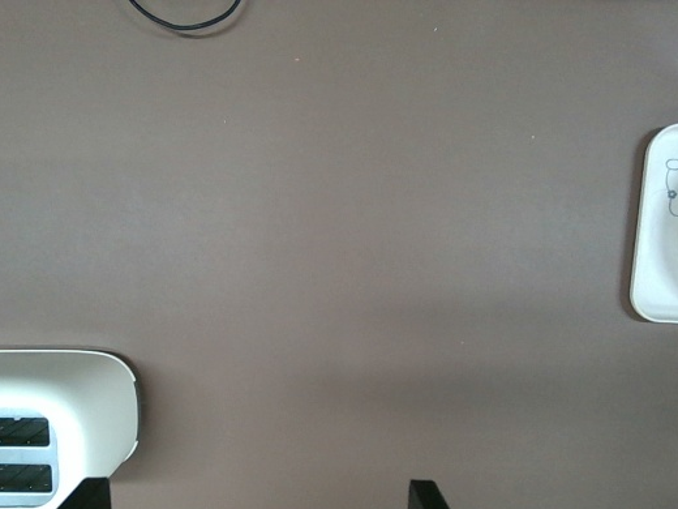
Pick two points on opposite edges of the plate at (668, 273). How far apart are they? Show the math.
Actual span ~ 21.7 cm
Edge pixels: (666, 128), (666, 321)
Apparent span = 321 - 128 = 193 px
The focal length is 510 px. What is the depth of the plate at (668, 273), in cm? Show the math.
Distance from the camera = focal length * actual span / apparent span = 510 * 21.7 / 193 = 57.3 cm
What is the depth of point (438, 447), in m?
0.597
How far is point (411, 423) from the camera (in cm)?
59.5
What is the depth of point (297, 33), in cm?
55.1
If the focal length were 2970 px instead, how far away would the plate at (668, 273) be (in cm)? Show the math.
Distance from the camera = focal length * actual span / apparent span = 2970 * 21.7 / 193 = 333.9 cm
